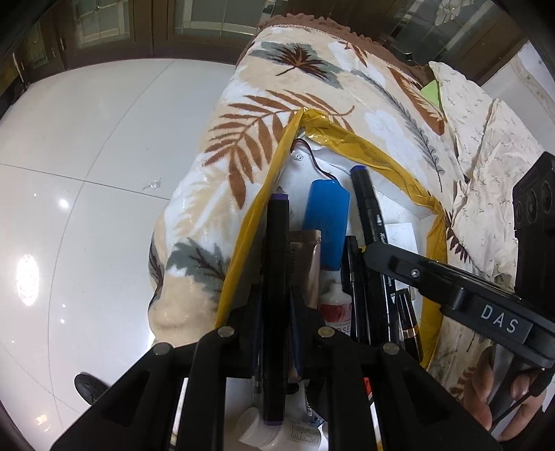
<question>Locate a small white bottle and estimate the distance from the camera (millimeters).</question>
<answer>x=335, y=309, 135 mm</answer>
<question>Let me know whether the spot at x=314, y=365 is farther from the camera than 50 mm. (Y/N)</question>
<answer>Y.</answer>
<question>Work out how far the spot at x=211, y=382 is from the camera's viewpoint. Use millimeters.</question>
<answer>Roughly 52 mm.</answer>
